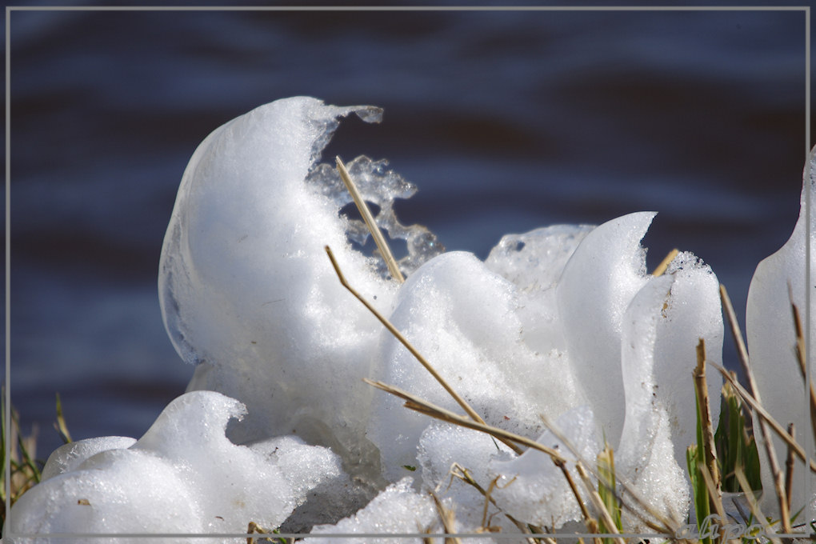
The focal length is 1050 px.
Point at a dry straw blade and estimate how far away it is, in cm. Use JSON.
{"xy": [370, 222], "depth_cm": 64.8}
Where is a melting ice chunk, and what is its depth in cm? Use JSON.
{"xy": [280, 277], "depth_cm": 57.3}
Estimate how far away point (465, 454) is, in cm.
51.3
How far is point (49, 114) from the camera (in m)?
0.742
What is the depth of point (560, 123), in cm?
78.0
